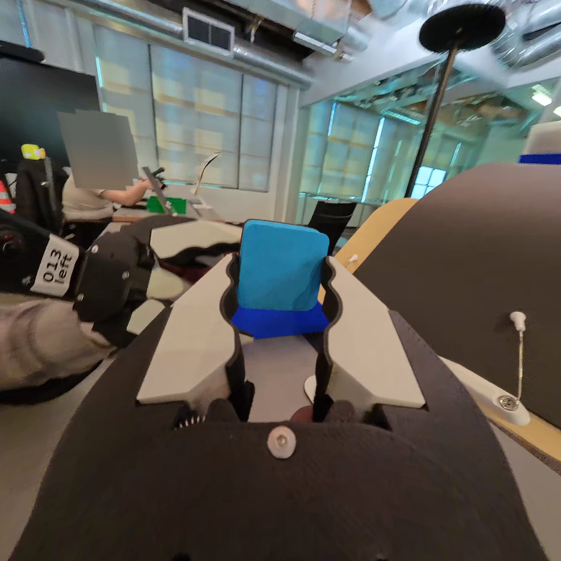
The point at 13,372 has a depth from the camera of 25.2 cm.
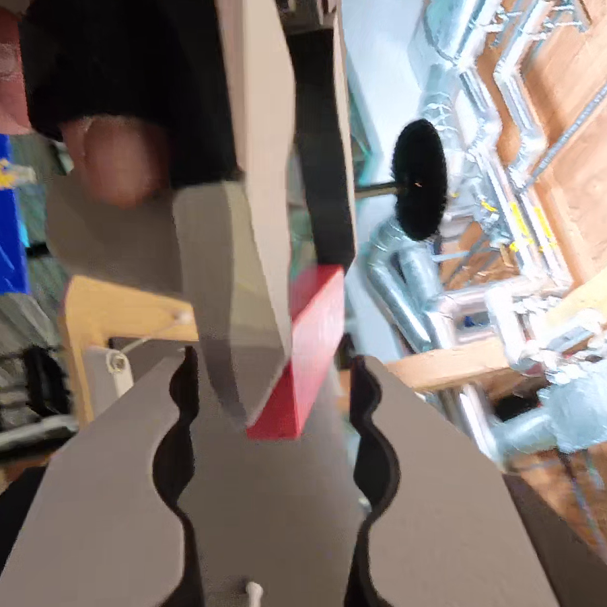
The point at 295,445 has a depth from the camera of 45.6 cm.
